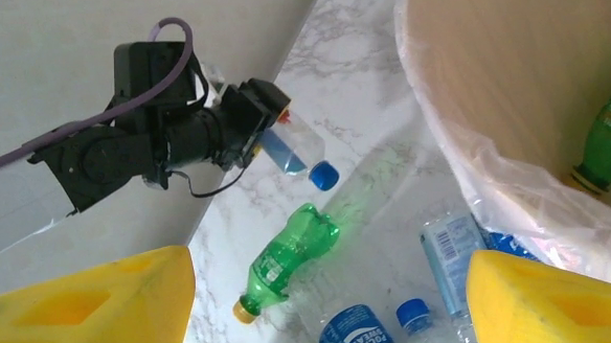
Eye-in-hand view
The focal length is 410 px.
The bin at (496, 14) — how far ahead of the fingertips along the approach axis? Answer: Roughly 18.1 cm
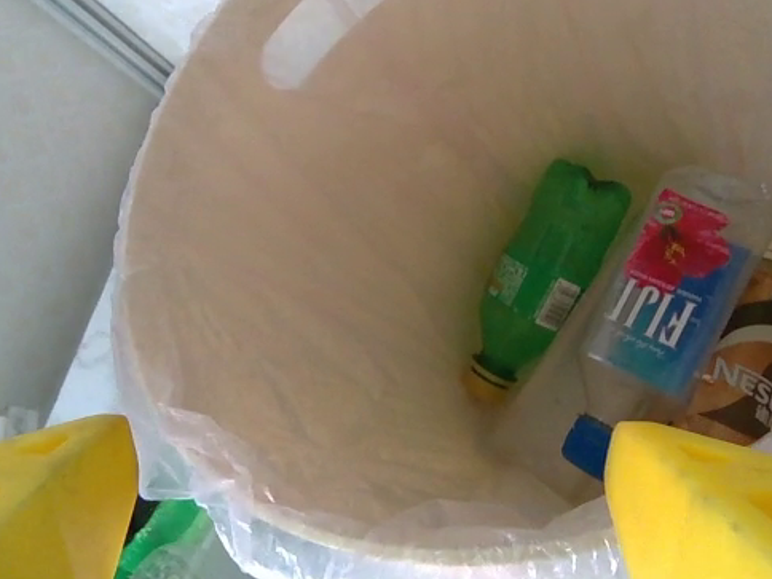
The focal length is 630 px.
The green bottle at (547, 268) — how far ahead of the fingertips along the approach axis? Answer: Roughly 25.9 cm
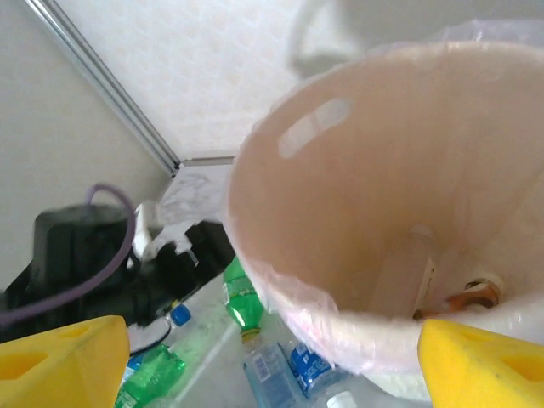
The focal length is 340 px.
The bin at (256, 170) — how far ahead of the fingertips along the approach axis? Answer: Roughly 22.2 cm
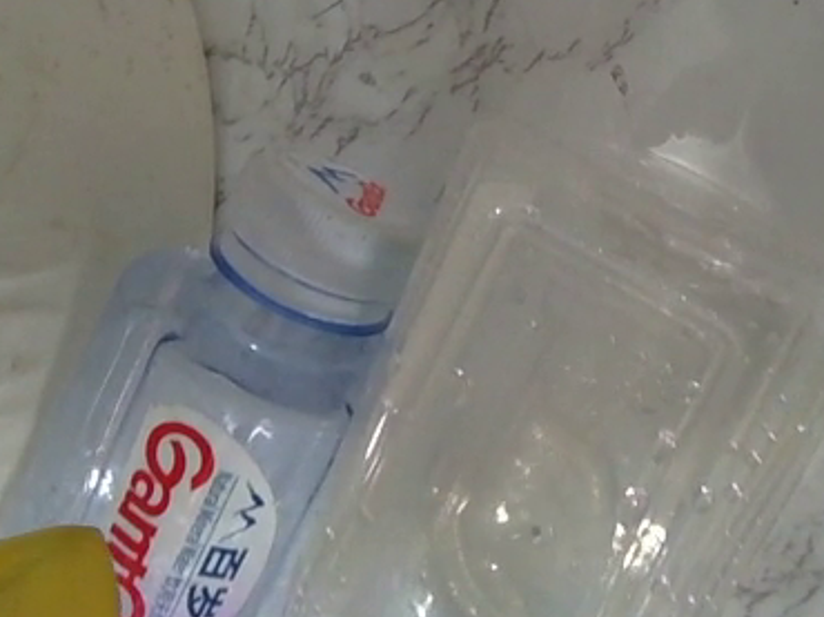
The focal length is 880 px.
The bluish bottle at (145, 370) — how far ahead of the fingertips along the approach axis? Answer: Roughly 4.5 cm
